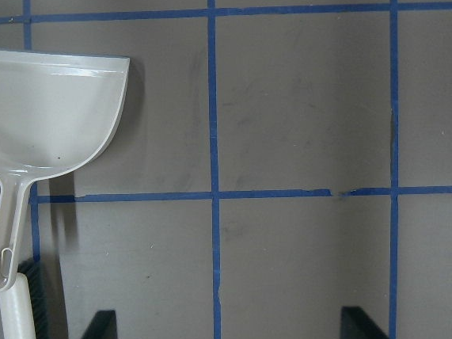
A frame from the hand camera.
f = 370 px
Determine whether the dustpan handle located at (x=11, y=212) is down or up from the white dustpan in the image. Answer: down
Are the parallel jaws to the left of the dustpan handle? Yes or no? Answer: No
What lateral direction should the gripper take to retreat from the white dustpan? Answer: right
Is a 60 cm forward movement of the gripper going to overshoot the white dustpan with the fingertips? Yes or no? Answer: Yes
